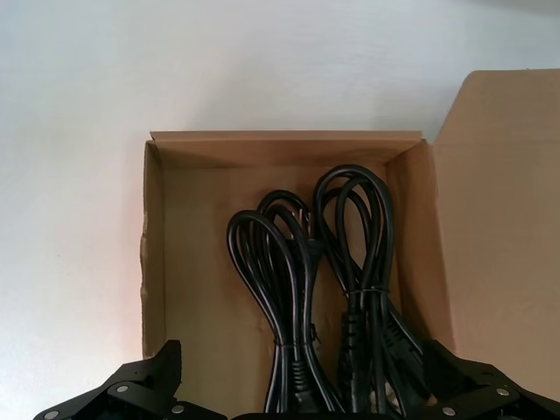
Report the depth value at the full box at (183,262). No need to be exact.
23 centimetres
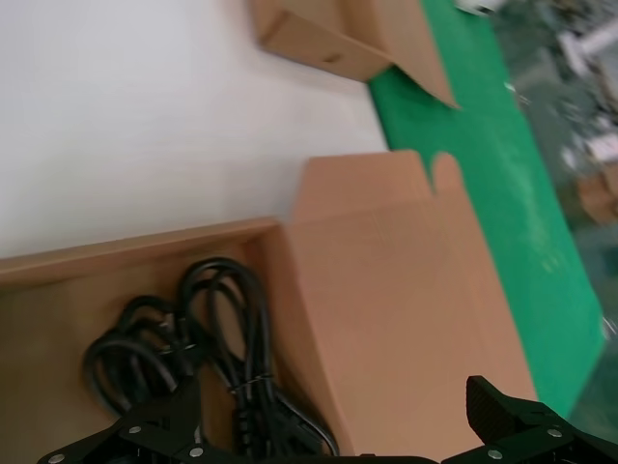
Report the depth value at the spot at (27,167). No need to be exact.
23 centimetres
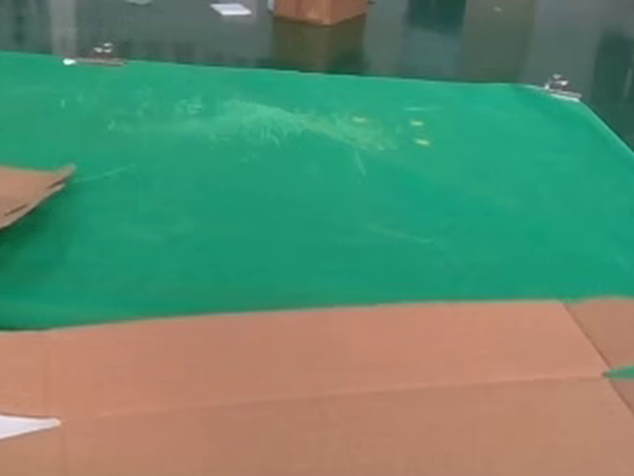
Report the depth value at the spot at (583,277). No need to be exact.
58 centimetres
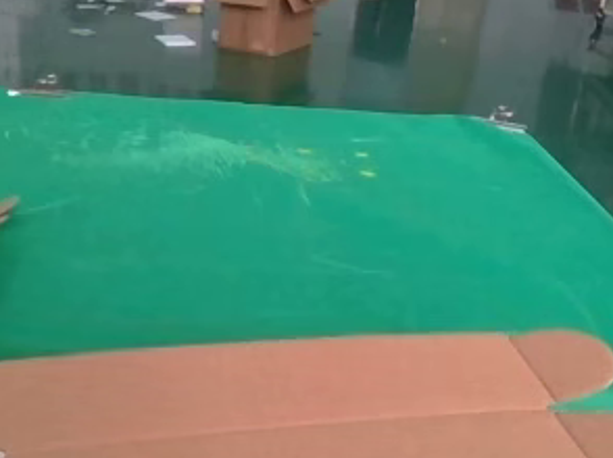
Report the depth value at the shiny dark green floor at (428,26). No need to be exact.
480 centimetres
